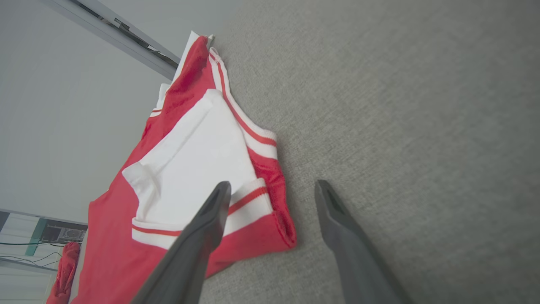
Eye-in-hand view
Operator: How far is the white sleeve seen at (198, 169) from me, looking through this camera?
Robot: 0.157 meters.
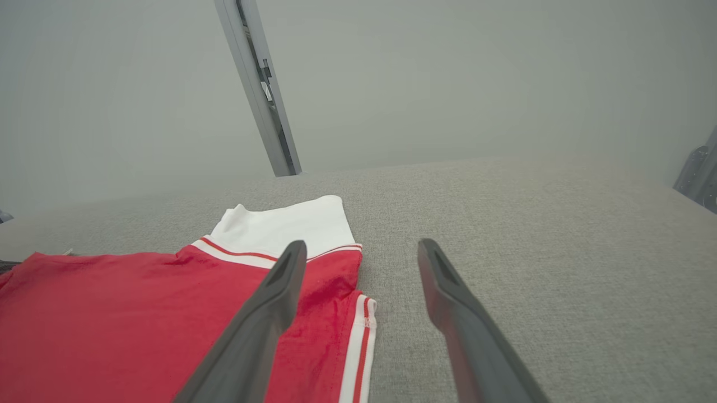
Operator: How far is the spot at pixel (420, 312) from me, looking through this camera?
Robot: 0.177 meters.
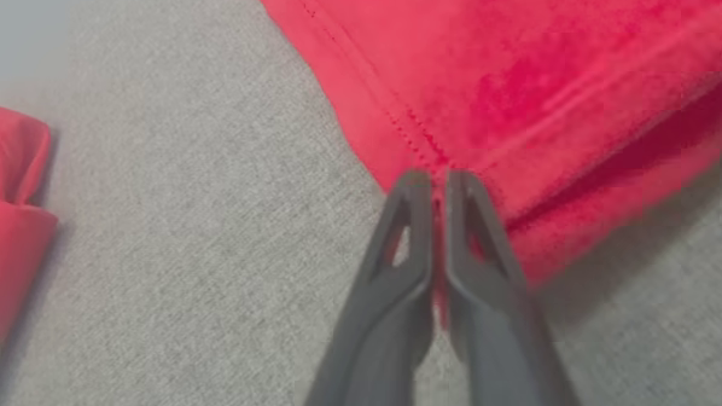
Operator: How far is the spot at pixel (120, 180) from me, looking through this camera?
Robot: 0.236 meters.
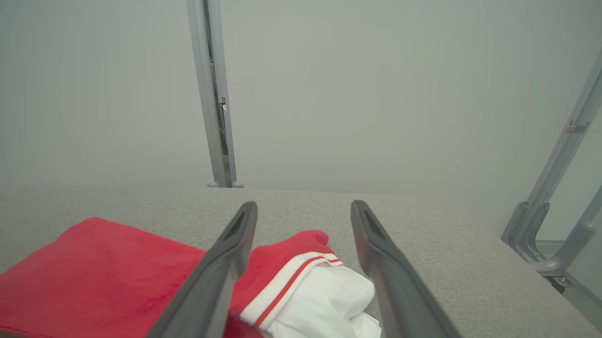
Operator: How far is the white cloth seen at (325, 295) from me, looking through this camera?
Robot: 0.163 meters.
